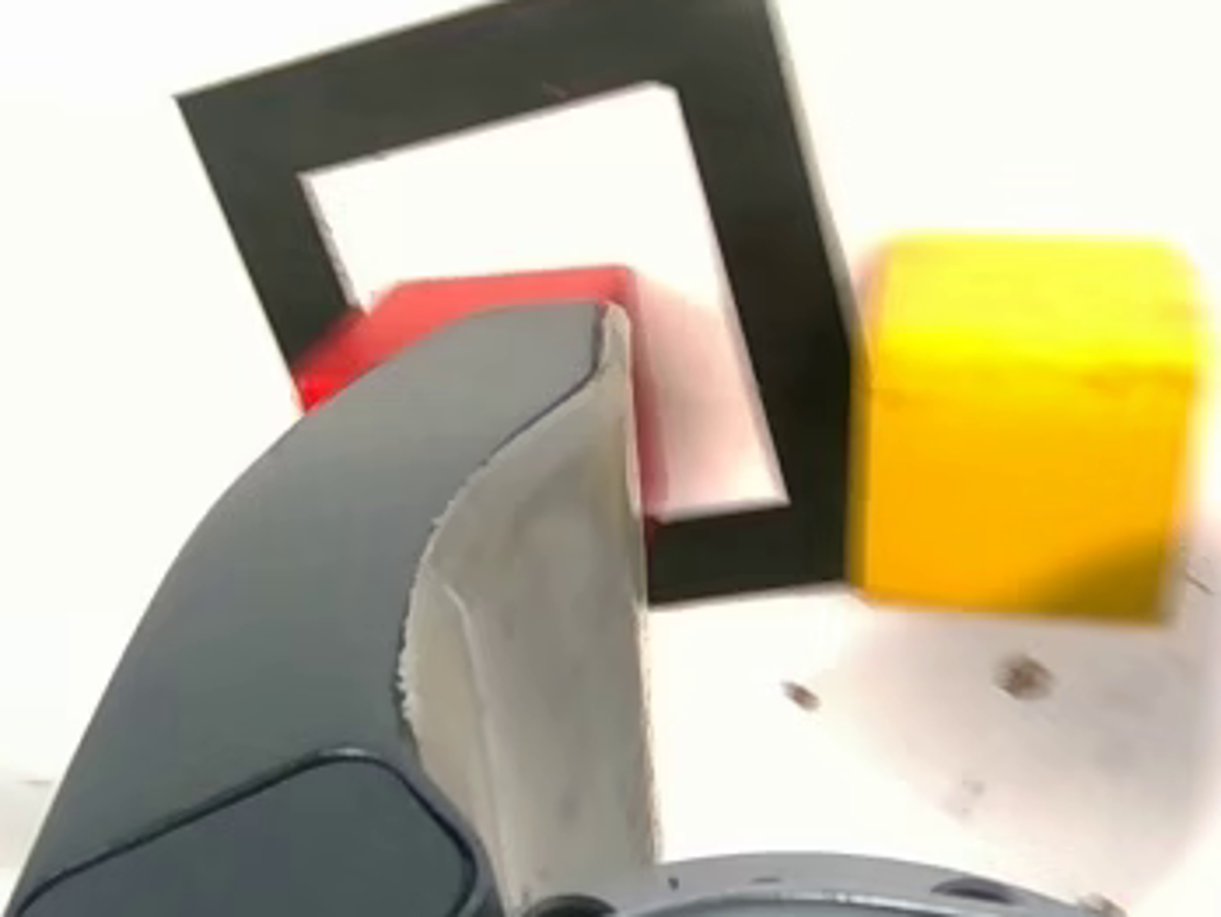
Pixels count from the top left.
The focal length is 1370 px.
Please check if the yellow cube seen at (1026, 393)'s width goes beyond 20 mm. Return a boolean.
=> true
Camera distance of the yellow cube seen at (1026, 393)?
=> 16.4 cm
